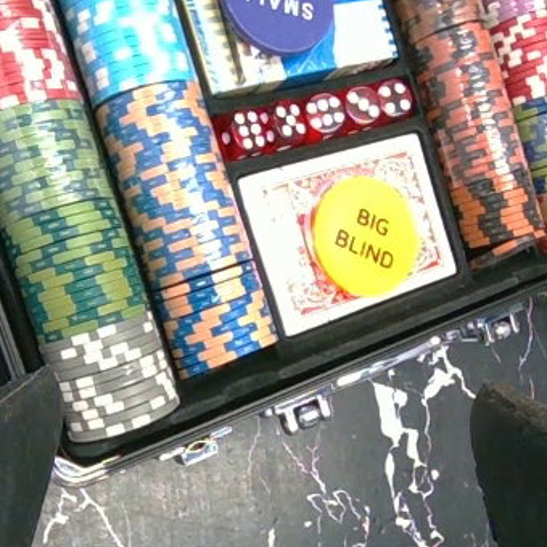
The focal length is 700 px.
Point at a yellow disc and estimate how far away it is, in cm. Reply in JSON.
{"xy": [366, 240], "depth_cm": 28.1}
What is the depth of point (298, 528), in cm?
30.8
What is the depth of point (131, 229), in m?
0.250
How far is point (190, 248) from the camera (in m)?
0.239
